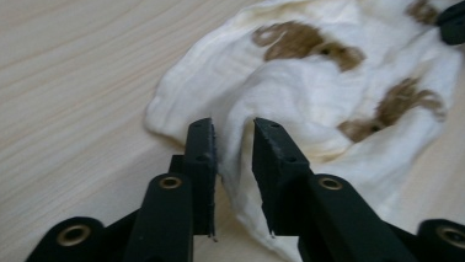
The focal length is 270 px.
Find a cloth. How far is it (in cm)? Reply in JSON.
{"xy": [372, 32], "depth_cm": 21.0}
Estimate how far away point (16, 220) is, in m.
0.129
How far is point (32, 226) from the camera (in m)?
0.129
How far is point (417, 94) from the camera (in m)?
0.174
